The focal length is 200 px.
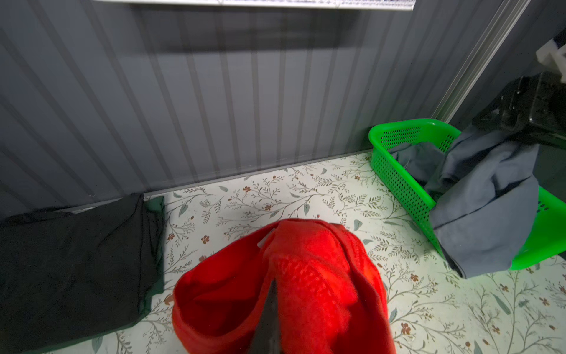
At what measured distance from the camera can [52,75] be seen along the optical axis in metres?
0.305

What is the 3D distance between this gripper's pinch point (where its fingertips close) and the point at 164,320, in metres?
0.332

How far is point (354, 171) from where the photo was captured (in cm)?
56.2

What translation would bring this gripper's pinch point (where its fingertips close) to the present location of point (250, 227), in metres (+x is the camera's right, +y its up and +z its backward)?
(-0.070, -0.050, -0.337)

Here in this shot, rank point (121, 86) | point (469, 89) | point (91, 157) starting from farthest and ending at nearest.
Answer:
point (469, 89), point (91, 157), point (121, 86)

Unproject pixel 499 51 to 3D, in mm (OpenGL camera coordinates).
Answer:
(538, 293, -494)

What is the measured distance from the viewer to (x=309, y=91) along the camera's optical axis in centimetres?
45.7

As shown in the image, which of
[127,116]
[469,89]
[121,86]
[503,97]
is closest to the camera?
[503,97]

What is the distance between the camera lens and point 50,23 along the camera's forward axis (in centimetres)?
27.0

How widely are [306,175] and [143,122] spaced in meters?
0.385

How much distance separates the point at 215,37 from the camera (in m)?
0.336

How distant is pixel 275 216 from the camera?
452 mm

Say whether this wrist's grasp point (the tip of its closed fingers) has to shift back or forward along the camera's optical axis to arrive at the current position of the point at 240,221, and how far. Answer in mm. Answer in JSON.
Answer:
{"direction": "forward", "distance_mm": 346}

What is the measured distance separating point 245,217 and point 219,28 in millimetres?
337

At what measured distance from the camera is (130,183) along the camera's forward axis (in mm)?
473

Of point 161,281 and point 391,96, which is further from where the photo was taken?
point 391,96

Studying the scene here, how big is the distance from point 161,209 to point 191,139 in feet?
0.503

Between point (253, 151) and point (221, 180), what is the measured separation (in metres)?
0.108

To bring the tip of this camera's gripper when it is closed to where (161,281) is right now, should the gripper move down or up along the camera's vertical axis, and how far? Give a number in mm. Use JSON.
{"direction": "down", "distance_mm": 121}

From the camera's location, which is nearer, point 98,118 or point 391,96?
point 98,118

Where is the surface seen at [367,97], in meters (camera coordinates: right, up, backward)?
(0.221, 0.194, -0.520)

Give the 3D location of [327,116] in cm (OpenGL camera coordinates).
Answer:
(11.6, 14.8, -52.0)

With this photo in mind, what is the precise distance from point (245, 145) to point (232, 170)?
8.1 centimetres

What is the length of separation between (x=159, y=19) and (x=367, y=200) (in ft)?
1.713

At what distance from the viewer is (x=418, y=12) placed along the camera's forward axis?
411 millimetres

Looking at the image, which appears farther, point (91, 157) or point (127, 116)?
point (91, 157)

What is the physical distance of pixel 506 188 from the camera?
32.5cm
